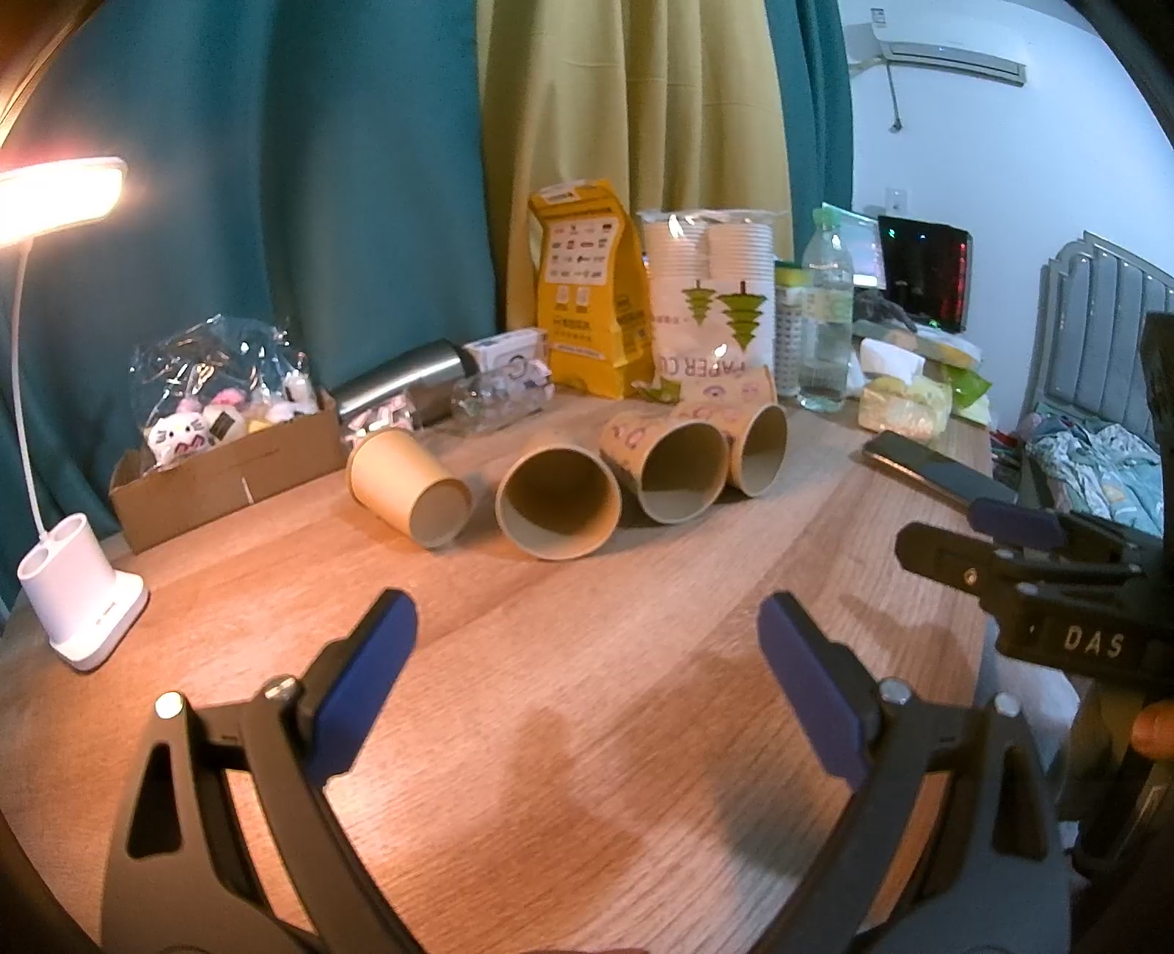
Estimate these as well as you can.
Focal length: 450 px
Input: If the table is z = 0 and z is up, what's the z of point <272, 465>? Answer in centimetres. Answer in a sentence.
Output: Relative to the table, the height of point <272, 465> is 2.9 cm.
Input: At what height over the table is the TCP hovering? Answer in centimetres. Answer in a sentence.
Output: The tool tip's height over the table is 8.5 cm.
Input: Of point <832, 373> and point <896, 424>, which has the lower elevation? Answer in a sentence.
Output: The one that's lower is point <896, 424>.
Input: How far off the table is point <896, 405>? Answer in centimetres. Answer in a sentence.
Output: Measured up from the table, point <896, 405> is at 4.4 cm.
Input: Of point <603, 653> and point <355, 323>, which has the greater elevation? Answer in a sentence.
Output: The one that's higher is point <355, 323>.
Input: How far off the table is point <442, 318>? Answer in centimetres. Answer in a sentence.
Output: Measured up from the table, point <442, 318> is at 11.0 cm.
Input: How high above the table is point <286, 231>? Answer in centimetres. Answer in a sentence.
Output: Relative to the table, the height of point <286, 231> is 25.3 cm.
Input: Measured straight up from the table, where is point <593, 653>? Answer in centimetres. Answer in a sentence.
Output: Measured up from the table, point <593, 653> is at 0.0 cm.
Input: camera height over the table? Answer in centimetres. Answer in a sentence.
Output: The camera is 17.7 cm above the table.
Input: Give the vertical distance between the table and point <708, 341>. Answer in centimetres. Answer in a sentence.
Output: Relative to the table, the height of point <708, 341> is 8.0 cm.
